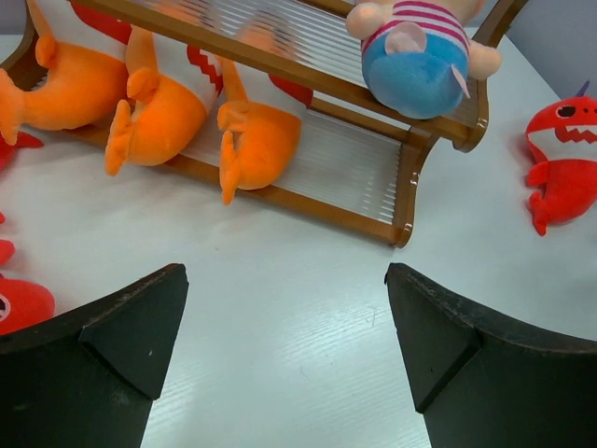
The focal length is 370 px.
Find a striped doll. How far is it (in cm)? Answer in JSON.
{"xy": [420, 55], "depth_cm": 26.9}
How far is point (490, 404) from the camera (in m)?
0.071
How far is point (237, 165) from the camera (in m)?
0.347
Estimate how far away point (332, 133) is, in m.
0.511
